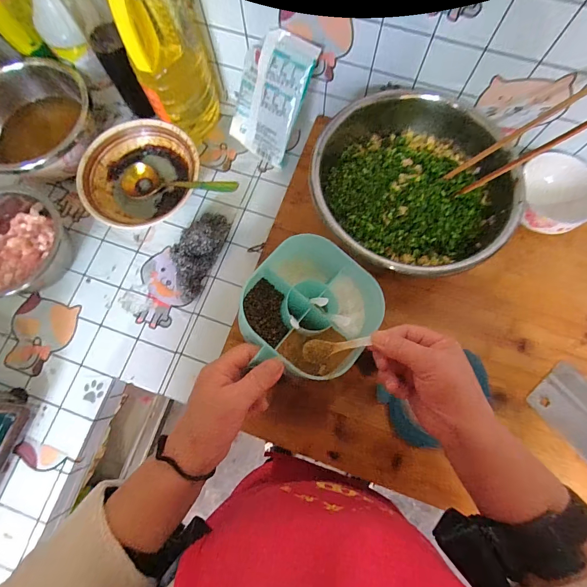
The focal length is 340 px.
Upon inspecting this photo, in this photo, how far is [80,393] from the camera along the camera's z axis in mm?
468

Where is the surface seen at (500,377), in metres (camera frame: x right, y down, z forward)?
(0.271, 0.109, 0.443)

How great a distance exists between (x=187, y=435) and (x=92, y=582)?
0.117 metres

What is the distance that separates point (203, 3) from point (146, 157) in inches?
8.78

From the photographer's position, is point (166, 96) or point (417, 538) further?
point (166, 96)

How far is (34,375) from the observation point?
18.90 inches

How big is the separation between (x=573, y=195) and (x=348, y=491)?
1.639 feet

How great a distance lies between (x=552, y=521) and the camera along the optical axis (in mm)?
242

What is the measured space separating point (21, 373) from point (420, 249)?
572 mm

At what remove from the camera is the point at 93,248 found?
1.727ft

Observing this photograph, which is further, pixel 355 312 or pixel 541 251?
pixel 541 251

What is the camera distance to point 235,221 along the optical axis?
53.4 cm

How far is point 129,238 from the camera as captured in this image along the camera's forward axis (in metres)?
0.531

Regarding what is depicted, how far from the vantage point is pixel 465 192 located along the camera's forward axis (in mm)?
435

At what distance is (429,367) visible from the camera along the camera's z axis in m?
0.276

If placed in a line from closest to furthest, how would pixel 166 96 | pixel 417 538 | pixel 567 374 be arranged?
pixel 417 538
pixel 567 374
pixel 166 96

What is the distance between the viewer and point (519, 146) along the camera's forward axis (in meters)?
0.479

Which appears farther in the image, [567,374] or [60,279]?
[60,279]

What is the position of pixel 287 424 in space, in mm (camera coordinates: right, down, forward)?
(-8, 169, 439)

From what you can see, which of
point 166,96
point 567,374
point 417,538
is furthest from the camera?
point 166,96

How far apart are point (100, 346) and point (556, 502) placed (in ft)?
1.746

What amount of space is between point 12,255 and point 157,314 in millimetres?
216

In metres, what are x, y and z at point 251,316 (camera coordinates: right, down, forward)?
(-0.043, 0.023, 0.345)
